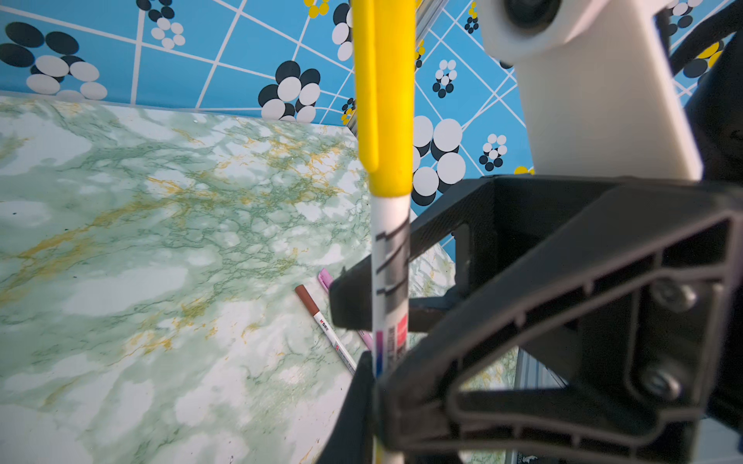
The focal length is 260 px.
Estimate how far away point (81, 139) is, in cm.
29.4
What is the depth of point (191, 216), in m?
0.321
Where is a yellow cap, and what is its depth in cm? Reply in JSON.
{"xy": [383, 18], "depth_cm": 4.8}
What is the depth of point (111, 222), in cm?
26.6
